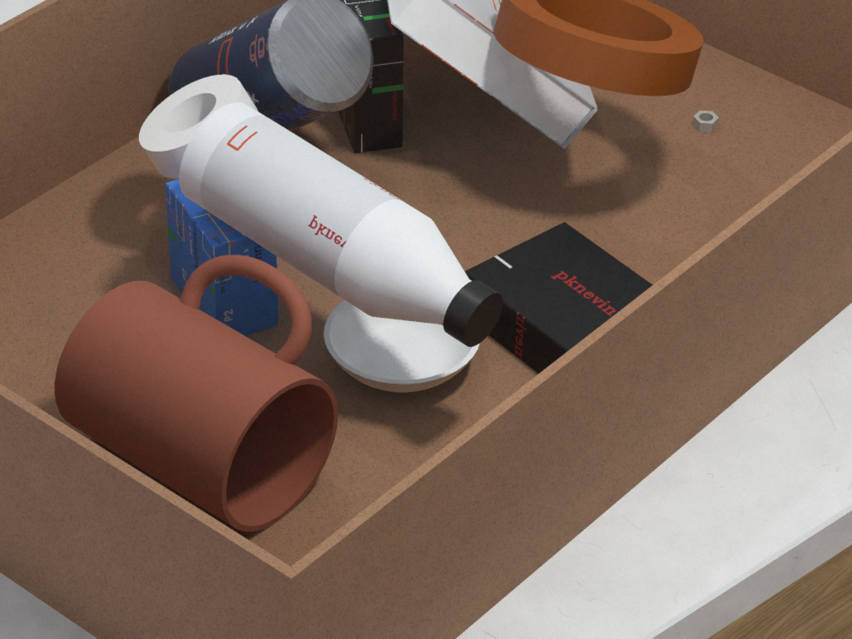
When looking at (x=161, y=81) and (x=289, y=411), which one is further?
(x=161, y=81)

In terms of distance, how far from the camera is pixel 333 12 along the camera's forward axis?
1422 millimetres

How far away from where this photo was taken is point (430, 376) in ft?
4.45

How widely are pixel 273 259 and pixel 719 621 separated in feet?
0.98

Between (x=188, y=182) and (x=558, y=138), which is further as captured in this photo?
(x=558, y=138)

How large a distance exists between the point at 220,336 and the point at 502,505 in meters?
0.17

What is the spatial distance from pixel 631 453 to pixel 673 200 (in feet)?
0.80

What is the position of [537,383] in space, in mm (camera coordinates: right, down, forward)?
(50, 29, 1178)

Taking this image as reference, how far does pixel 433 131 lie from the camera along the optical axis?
1.53m

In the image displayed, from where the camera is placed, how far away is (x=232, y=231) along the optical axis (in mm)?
1348

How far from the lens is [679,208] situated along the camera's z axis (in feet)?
4.85

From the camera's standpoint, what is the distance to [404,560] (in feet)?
3.77

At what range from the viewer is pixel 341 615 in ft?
3.69

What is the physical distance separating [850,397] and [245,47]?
374mm

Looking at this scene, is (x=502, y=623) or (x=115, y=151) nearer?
(x=502, y=623)

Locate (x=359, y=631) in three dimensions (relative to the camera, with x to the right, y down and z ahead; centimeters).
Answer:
(-2.9, 13.6, 114.5)

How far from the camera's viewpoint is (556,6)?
1.44m
